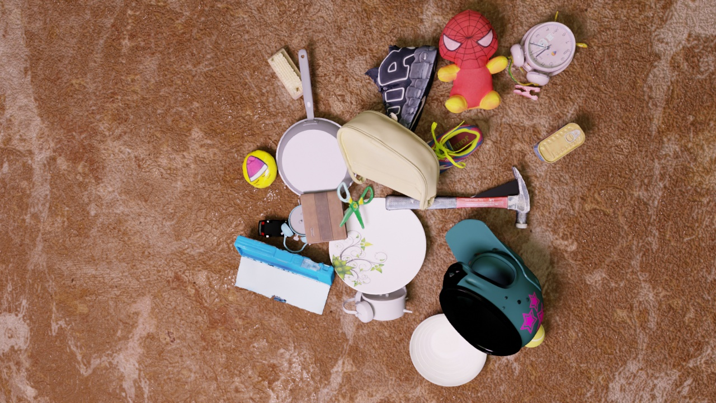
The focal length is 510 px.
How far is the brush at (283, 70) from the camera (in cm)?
121.5
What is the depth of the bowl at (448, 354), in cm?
121.8
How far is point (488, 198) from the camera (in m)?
1.164
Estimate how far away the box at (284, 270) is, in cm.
126.7
